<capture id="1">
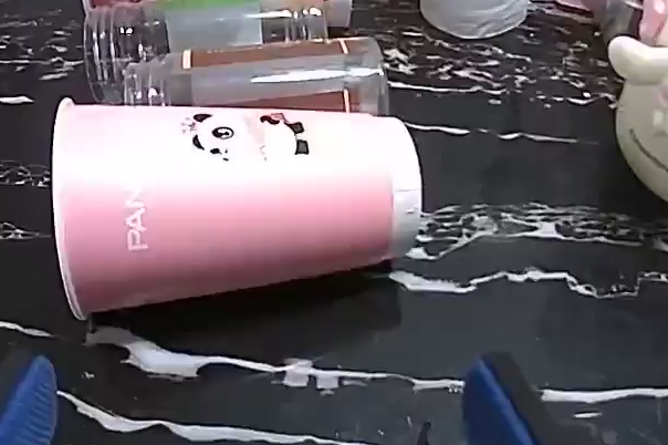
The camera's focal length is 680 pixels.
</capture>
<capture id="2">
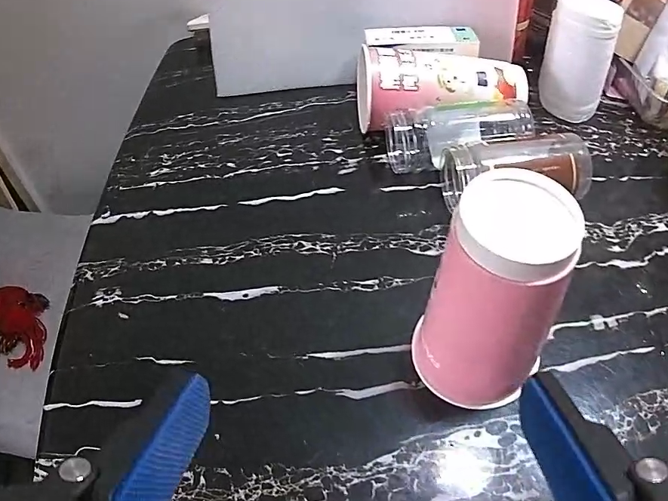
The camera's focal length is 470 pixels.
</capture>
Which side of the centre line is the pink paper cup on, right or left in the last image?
right
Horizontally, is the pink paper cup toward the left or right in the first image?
left
